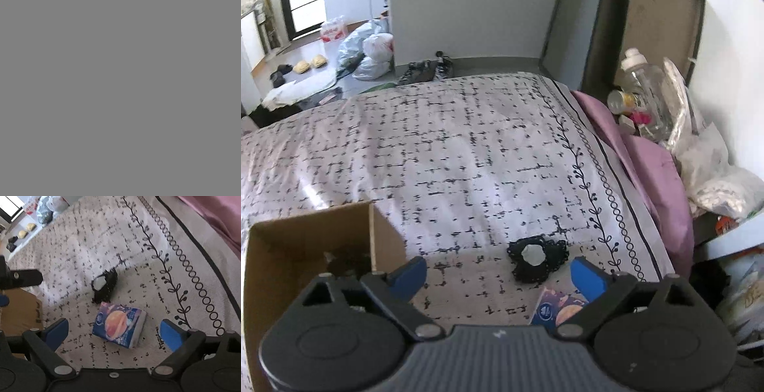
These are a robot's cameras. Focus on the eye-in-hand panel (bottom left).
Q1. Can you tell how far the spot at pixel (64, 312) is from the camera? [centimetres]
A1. 32 cm

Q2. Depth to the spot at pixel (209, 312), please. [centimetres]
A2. 18 cm

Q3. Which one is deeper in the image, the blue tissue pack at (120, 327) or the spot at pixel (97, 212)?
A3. The spot at pixel (97, 212)

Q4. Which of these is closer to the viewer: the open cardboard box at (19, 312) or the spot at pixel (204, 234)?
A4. The spot at pixel (204, 234)

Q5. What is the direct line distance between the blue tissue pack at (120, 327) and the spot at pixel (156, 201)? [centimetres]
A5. 25 cm

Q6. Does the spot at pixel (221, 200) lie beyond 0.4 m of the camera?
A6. No

